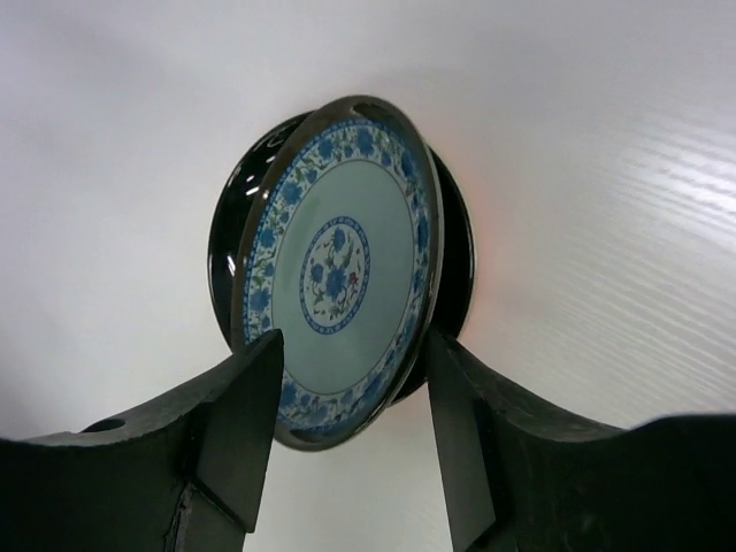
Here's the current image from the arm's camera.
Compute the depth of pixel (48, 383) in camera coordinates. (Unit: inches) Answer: 13.5 inches from the camera.
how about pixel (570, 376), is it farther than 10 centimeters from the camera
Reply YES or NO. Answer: YES.
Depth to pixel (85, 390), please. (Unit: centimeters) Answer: Pixel (85, 390) sits about 32.9 centimeters away.
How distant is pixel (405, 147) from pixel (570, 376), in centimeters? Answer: approx 12.1 centimeters
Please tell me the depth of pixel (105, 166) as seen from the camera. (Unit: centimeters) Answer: It's 31.5 centimeters away.
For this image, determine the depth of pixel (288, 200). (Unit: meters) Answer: Somewhere near 0.209 meters.
